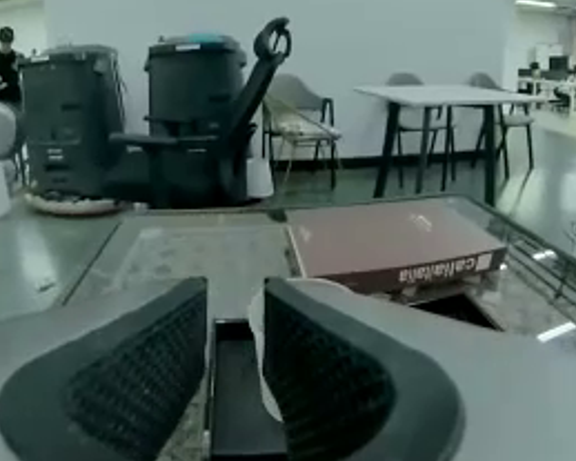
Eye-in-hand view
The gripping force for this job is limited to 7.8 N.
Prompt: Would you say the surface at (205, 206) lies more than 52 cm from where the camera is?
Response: Yes.

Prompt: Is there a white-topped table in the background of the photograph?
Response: Yes, a table with a white top stands in the background.

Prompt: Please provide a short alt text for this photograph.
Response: A gripper is positioned over a table in an indoor space, with furniture and dark bins in the background.

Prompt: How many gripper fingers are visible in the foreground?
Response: Two gripper fingers are visible in the foreground.

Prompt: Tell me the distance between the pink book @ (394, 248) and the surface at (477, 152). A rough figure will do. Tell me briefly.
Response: About 290 cm apart.

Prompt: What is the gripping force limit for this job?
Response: 7.8 N

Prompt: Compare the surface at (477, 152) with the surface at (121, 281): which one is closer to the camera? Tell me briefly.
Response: Closer: the surface at (121, 281)

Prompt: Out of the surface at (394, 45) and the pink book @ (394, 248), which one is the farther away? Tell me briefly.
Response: That would be the surface at (394, 45).

